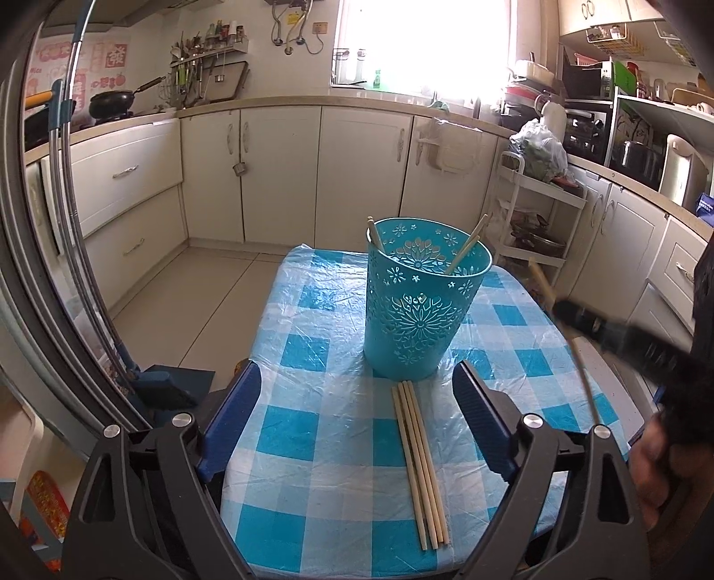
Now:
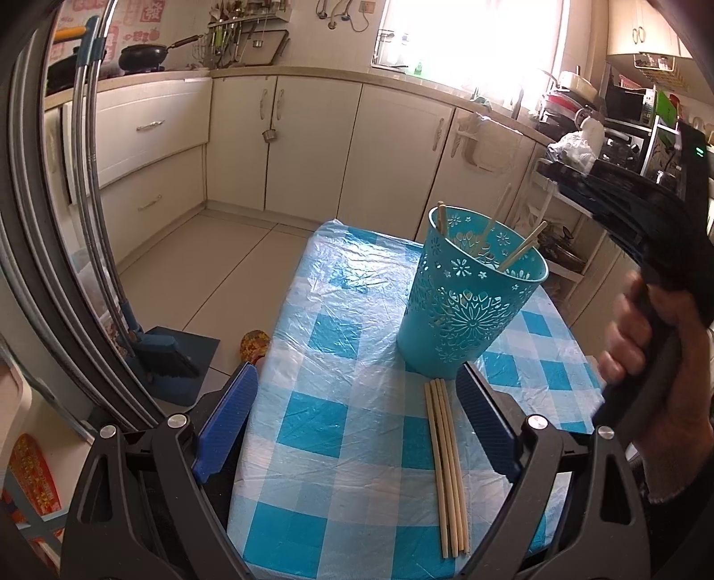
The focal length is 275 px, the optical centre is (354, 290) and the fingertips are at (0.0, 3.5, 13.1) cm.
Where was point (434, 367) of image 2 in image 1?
[398, 370]
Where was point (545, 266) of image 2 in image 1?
[491, 258]
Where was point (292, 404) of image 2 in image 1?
[269, 417]
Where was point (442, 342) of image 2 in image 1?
[398, 346]
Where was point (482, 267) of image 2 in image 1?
[413, 271]
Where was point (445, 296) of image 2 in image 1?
[389, 303]
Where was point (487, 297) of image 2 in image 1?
[427, 298]
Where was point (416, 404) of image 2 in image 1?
[385, 407]
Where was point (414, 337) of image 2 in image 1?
[375, 345]
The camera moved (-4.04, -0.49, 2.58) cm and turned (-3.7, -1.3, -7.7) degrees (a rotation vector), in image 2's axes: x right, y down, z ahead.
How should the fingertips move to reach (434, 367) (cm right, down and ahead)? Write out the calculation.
In image 1: (398, 370)
Lens distortion: too large to triangulate
Estimated depth ≈ 27.8 cm
Right of the camera ≈ 8.6 cm
Down from the camera ≈ 8.3 cm
Offset = (right, down, depth) - fingertips = (8.6, 8.3, 27.8) - (0.0, 3.5, 13.1) = (8.6, 4.8, 14.7) cm
Would closing now pinch that exact spot? no
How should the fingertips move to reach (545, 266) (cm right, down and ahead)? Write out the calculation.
In image 1: (491, 258)
Lens distortion: too large to triangulate
Estimated depth ≈ 21.5 cm
Right of the camera ≈ 18.2 cm
Down from the camera ≈ -2.2 cm
Offset = (right, down, depth) - fingertips = (18.2, -2.2, 21.5) - (0.0, 3.5, 13.1) = (18.2, -5.7, 8.4) cm
Would closing now pinch that exact spot? no
